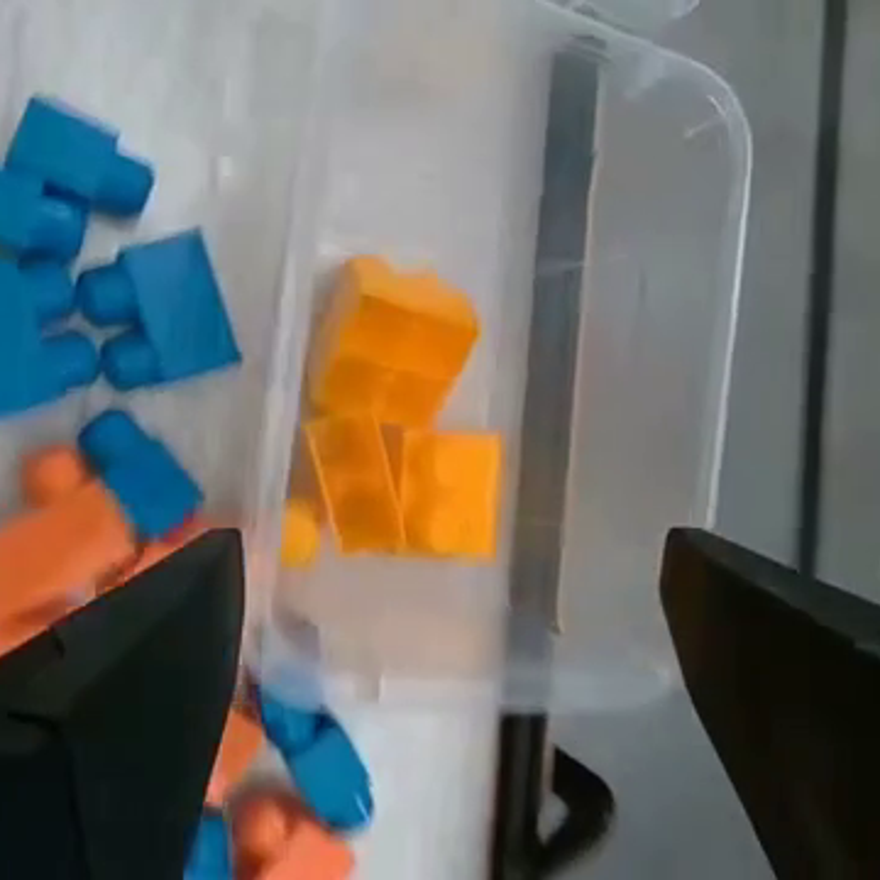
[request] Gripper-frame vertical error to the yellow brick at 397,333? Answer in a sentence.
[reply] The TCP, moving up or down in the gripper frame to center on the yellow brick at 397,333, needs to go 2.7 cm down.
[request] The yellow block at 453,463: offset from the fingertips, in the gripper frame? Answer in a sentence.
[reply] The gripper should go 2.8 cm to the right, 9.0 cm down and 26.4 cm forward.
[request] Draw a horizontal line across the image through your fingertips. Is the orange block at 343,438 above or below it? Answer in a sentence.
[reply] The orange block at 343,438 appears above the fingertips in the image.
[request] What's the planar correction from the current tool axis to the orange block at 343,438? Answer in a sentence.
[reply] The in-plane displacement from the gripper axis to the orange block at 343,438 amounts to 2.5 cm to the left and 7.3 cm down.
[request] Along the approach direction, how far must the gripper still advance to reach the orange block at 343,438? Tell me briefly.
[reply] 25.2 cm more.
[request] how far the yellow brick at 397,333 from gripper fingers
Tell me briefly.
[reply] Something like 27.0 cm.
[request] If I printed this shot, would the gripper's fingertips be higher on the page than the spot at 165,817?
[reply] Yes.
